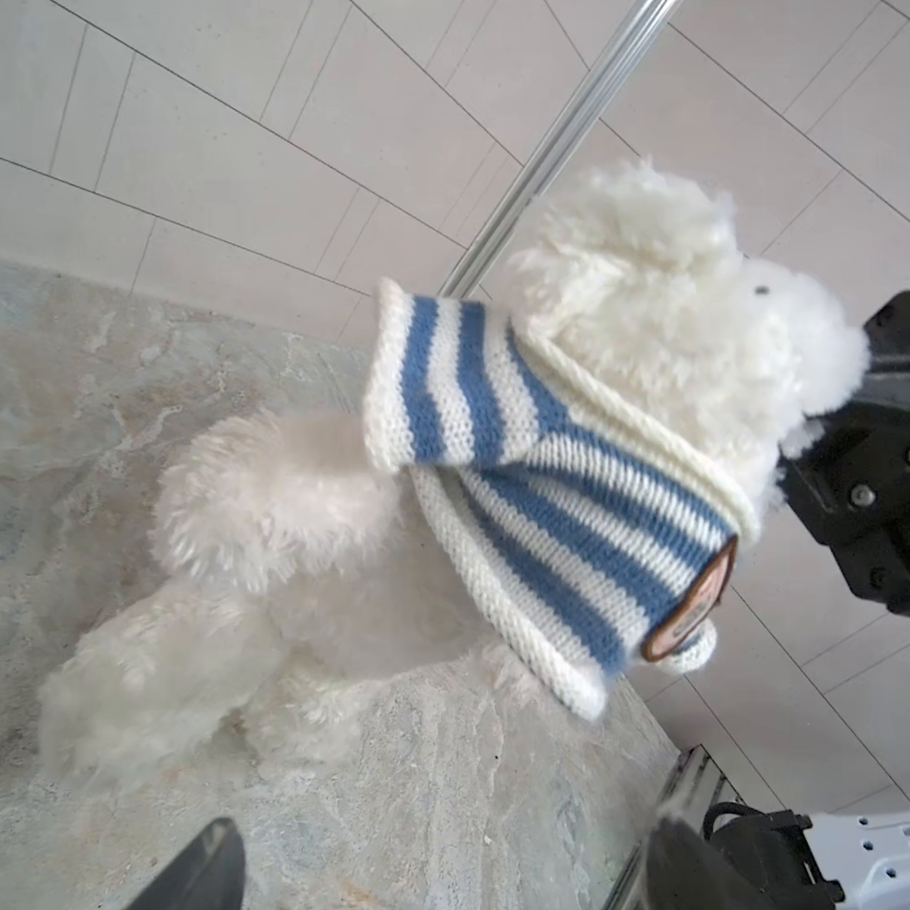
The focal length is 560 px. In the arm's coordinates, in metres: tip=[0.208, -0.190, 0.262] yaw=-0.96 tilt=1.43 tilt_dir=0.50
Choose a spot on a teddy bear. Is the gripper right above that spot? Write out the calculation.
Teddy bear: pixel (533, 504)
Going straight down, the gripper lands: below the picture
Offset right in the picture ≈ 0.015 m
Offset up in the picture ≈ 0.077 m
Picture right, in the arm's axes = (cos(yaw), sin(yaw)) = (cos(-0.96), sin(-0.96)) = (0.574, -0.819)
Picture up, in the arm's axes = (-sin(yaw), cos(yaw)) = (0.819, 0.574)
Move = offset right × picture right + offset up × picture up = 0.015 × (0.574, -0.819) + 0.077 × (0.819, 0.574) = (0.072, 0.032) m
New position = tip + move = (0.208, -0.190) + (0.072, 0.032) = (0.280, -0.158) m
Length of the move = √(0.072² + 0.032²) = 0.079 m
Lined up (within 0.02 m)? 0.079 ≥ 0.02, so no
